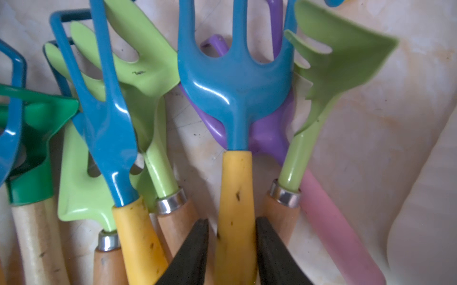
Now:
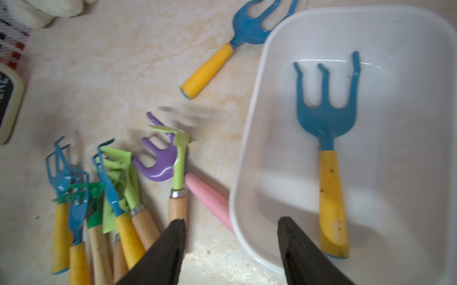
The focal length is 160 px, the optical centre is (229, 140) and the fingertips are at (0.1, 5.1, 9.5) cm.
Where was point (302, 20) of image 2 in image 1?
out of view
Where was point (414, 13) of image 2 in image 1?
out of view
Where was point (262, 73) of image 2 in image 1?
out of view
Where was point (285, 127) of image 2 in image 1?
out of view
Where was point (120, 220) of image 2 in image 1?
[130, 215]
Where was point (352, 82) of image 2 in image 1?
out of view
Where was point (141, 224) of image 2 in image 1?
[183, 235]
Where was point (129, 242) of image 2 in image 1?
[148, 265]
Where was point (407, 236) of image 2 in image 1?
out of view
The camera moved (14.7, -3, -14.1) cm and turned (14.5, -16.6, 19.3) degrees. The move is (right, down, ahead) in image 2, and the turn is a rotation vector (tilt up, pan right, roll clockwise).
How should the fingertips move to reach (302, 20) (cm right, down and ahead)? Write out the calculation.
Match in image 1: out of view, so can't triangulate
Depth by eye ~ 17.9 cm
Right of the camera ~ 8.2 cm
Down from the camera ~ -12.5 cm
From the fingertips = (right, down, depth) - fingertips = (8.2, -12.5, 17.9) - (0.1, 5.1, 9.5) = (8.1, -17.6, 8.4) cm
Between the fingers? no
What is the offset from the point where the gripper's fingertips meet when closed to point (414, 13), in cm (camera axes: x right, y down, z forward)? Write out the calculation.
Match in image 1: out of view, so can't triangulate
Depth by eye ~ 14.7 cm
Right of the camera ~ 17.1 cm
Down from the camera ~ -10.9 cm
From the fingertips = (right, down, depth) - fingertips = (17.1, -10.9, 14.7) - (0.1, 5.1, 9.5) = (17.0, -16.0, 5.2) cm
Between the fingers? no
